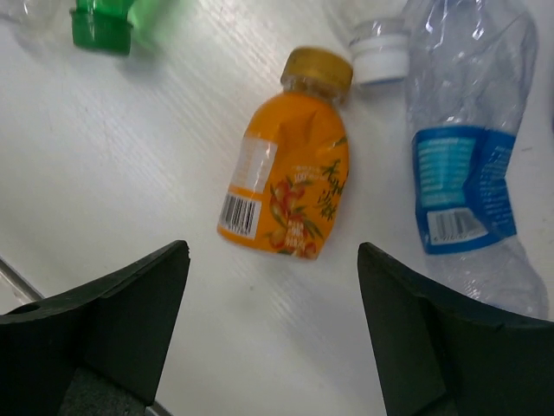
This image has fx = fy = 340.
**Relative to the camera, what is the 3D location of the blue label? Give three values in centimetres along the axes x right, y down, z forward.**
[8.5, 0.4, 16.1]

